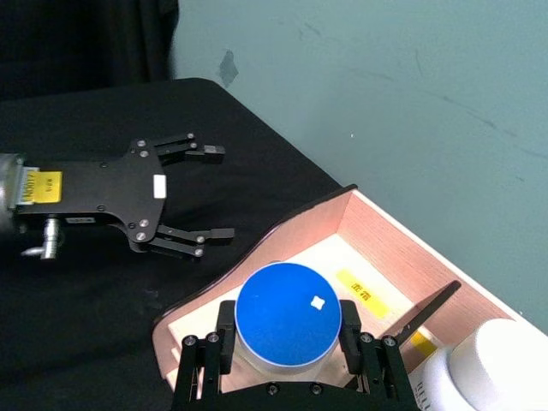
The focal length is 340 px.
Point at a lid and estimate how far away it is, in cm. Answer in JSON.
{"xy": [286, 311], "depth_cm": 14.7}
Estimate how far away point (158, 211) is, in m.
0.249
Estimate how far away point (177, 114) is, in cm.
62.1
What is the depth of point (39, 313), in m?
0.310
